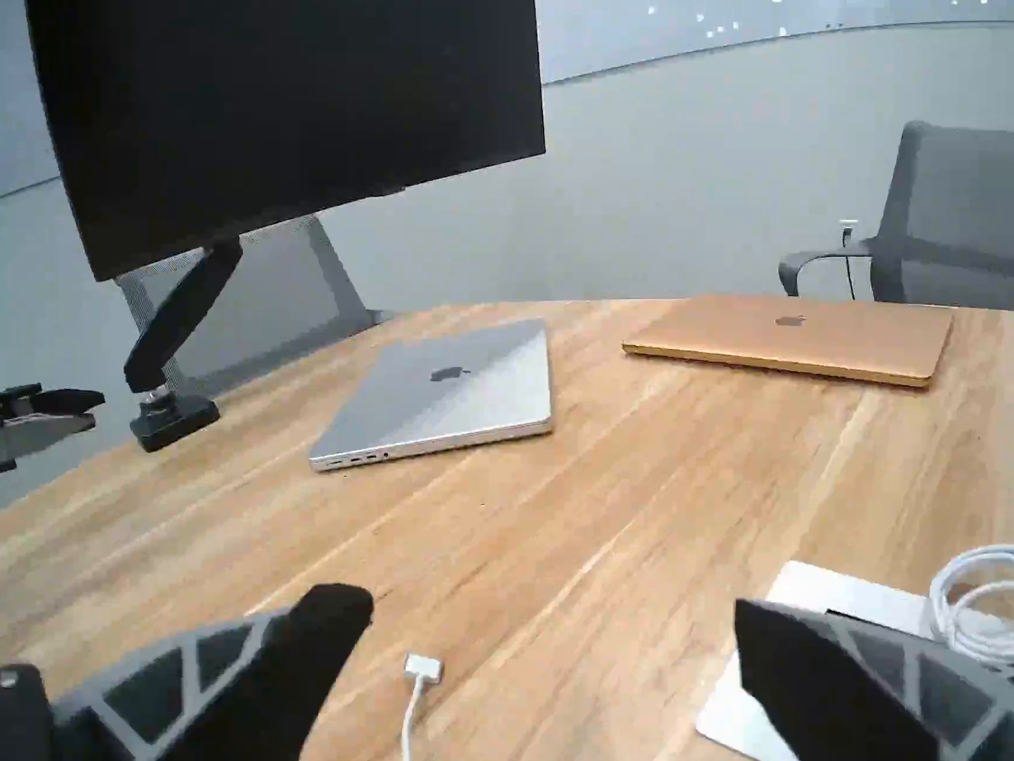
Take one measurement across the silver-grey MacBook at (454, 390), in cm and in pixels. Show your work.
Physical size: about 21.9 cm
Endpoints: (340, 410), (549, 374)
Apparent size = sqrt((549 - 340)^2 + (410 - 374)^2) = 212 px
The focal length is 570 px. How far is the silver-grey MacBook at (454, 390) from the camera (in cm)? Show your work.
Distance from the camera = focal length * physical size / apparent size = 570 * 21.9 / 212 = 58.9 cm
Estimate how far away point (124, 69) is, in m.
0.448
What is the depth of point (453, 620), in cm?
31.8
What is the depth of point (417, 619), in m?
0.323
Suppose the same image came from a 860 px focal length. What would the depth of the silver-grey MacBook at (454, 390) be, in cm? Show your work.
Distance from the camera = focal length * physical size / apparent size = 860 * 21.9 / 212 = 88.8 cm
